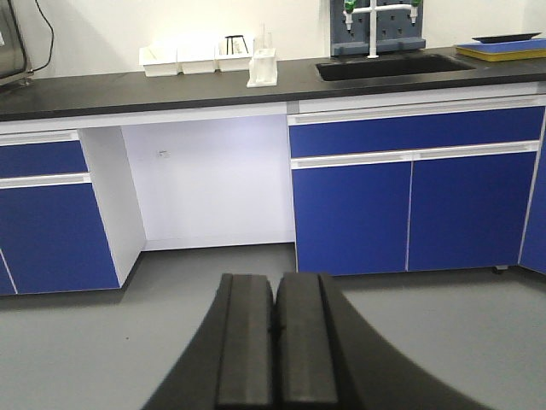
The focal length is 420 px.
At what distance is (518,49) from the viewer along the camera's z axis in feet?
4.59

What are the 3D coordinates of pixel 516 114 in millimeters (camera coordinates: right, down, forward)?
(736, -233, 1288)

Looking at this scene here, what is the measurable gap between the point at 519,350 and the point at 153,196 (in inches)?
55.78

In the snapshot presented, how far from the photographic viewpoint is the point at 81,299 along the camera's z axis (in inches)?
65.16

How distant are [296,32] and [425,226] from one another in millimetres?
1020

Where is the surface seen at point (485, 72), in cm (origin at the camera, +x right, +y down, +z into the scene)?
(63.9, -35.9, 128.6)

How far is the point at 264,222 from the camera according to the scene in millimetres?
1843

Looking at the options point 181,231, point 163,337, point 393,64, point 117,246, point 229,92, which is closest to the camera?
point 229,92

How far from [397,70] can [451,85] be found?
20.47 inches

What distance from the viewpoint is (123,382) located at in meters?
1.27

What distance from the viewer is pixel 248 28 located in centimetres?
187.4

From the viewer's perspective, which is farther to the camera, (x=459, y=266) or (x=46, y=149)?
(x=459, y=266)

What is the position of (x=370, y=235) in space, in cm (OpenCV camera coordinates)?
(33.7, 15.2, 145.6)

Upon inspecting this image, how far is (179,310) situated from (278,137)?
2.494 ft

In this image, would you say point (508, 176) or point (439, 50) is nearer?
point (508, 176)

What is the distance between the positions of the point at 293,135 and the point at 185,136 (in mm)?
558

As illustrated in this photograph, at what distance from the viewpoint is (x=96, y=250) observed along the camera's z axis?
1.51 m

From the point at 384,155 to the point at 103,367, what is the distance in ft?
3.62

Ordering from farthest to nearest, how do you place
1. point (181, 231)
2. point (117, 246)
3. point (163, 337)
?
point (181, 231)
point (117, 246)
point (163, 337)

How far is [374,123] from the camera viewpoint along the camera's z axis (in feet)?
4.28

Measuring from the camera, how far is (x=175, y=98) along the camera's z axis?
4.294 ft

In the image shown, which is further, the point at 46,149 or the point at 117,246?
the point at 117,246

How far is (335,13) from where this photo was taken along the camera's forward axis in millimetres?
1813
